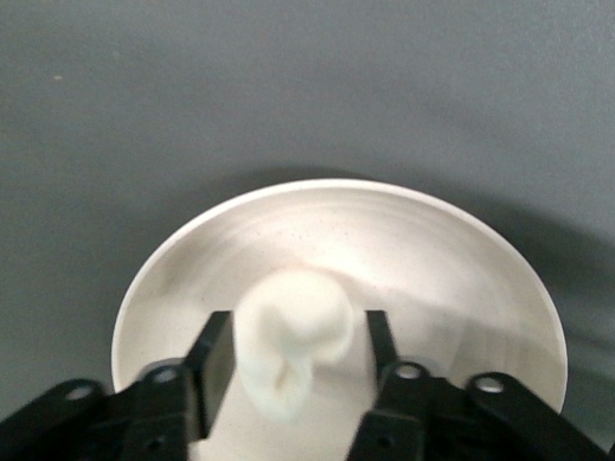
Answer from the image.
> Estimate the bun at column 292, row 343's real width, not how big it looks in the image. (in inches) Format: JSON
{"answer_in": 2.0}
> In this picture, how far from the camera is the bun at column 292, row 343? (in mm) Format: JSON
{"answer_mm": 214}
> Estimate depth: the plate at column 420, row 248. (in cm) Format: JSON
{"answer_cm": 20.1}
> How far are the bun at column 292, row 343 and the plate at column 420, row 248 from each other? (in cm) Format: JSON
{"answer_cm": 7.5}
